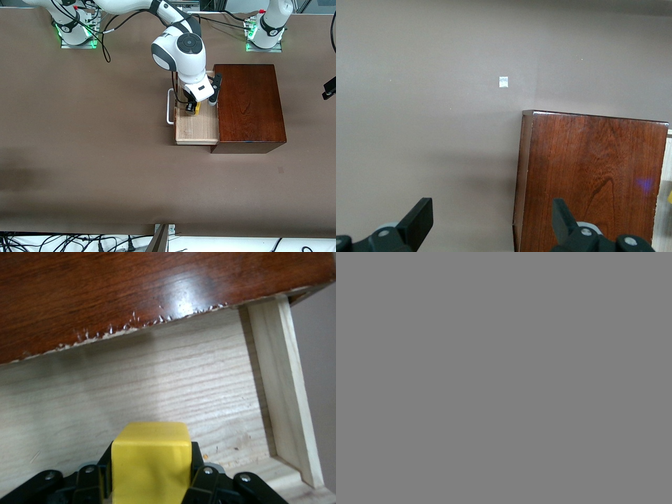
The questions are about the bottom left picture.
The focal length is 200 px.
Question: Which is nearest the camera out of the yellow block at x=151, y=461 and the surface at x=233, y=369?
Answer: the yellow block at x=151, y=461

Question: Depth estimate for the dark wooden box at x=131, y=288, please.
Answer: 12.6 centimeters

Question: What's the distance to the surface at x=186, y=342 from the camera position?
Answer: 21.3 centimeters

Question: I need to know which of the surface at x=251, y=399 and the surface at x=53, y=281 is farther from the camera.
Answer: the surface at x=251, y=399

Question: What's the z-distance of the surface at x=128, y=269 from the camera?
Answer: 12.6 centimeters

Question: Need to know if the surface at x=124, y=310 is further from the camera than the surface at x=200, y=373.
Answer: no

